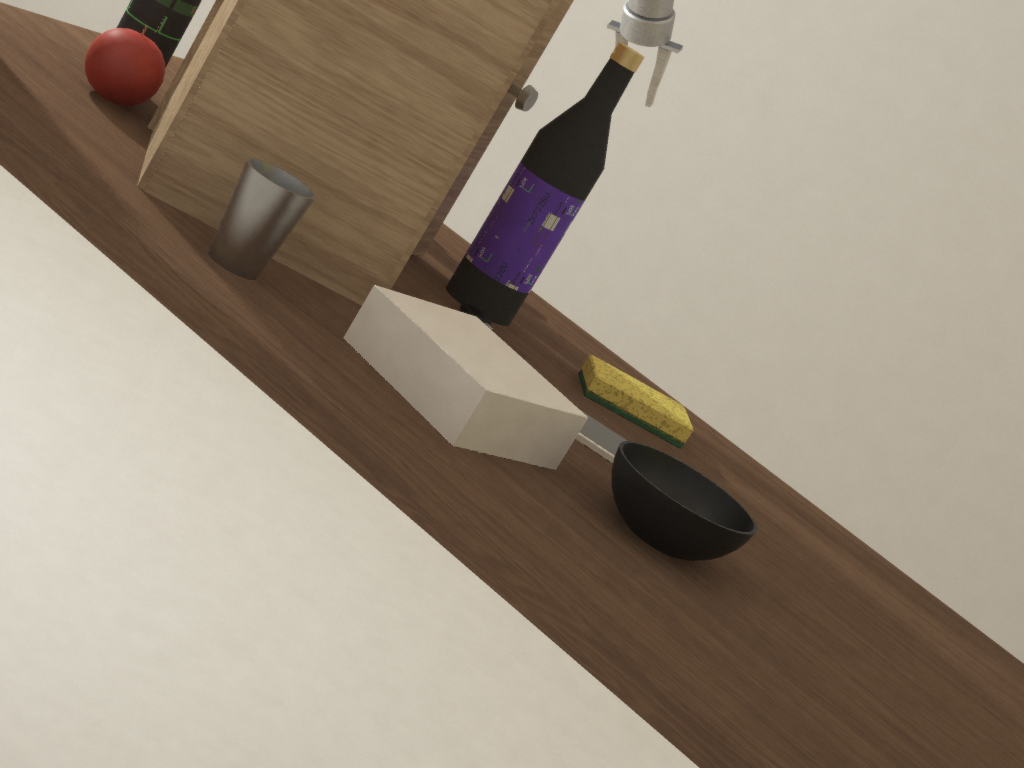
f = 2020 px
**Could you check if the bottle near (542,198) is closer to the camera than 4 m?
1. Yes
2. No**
1. Yes

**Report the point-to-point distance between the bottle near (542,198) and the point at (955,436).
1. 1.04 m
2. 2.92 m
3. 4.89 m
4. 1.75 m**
2. 2.92 m

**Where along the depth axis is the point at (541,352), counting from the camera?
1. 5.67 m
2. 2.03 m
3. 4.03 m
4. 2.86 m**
2. 2.03 m

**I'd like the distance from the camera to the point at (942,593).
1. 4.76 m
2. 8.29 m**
1. 4.76 m

